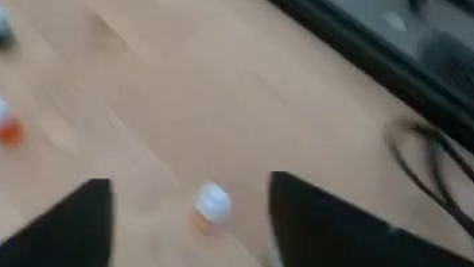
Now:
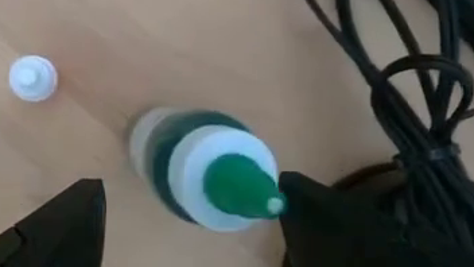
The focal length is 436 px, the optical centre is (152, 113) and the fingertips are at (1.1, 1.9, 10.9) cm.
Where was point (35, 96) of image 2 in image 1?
[214, 220]
